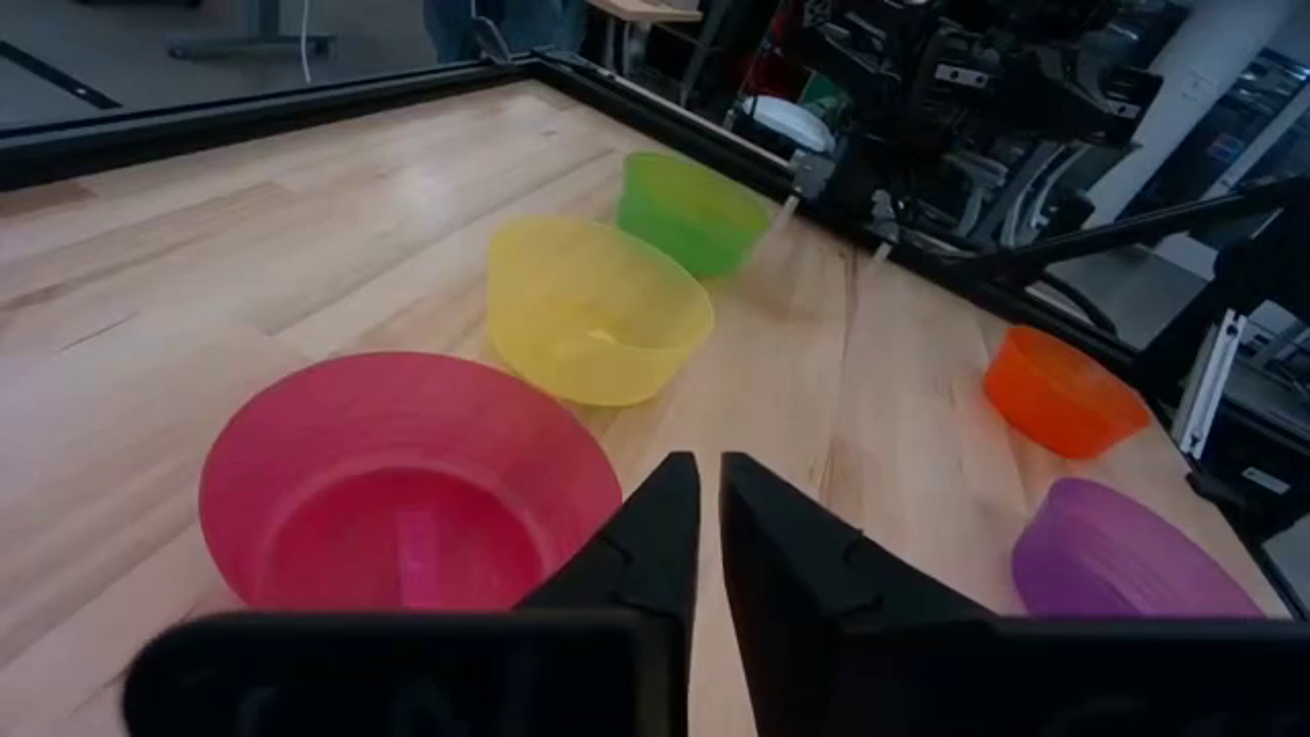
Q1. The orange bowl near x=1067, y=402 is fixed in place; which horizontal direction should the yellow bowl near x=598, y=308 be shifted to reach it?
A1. right

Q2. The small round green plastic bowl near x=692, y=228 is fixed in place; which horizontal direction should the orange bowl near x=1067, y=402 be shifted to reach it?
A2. left

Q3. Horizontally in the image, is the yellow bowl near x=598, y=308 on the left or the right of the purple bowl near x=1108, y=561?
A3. left

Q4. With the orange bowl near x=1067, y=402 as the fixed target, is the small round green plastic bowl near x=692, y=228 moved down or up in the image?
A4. down

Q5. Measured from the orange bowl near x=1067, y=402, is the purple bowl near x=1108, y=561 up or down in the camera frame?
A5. down

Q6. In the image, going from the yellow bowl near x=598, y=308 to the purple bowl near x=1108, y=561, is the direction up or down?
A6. down

